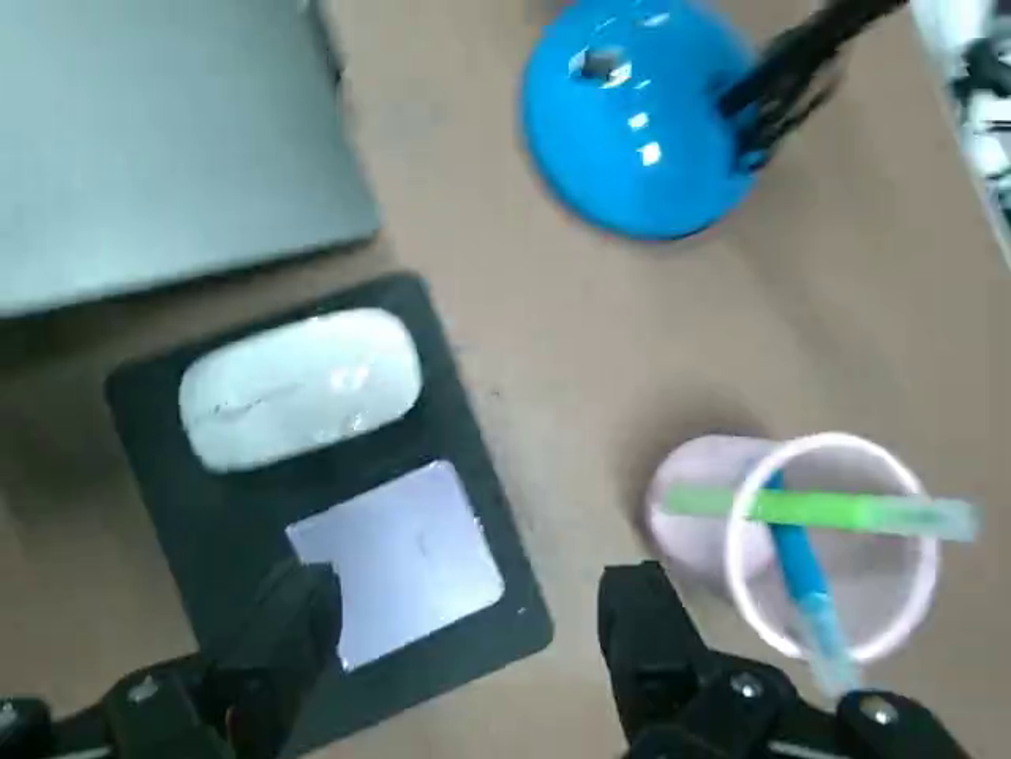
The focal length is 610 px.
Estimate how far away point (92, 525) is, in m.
0.27
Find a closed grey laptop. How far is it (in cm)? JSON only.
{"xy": [158, 143], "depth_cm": 23.3}
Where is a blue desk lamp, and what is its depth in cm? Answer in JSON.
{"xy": [642, 119], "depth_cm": 30.5}
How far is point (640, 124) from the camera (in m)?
0.30
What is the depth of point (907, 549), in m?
0.26
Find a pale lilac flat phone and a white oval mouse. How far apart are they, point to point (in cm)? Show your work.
Pale lilac flat phone: at (405, 562), depth ≈ 28.9 cm
White oval mouse: at (302, 389), depth ≈ 26.4 cm
Gap in the image plane ≈ 9.1 cm
Depth gap = 28.9 - 26.4 = 2.5 cm
Distance = √(gap in the image plane² + depth gap²) = √(9.1² + 2.5²) = 9.4 cm
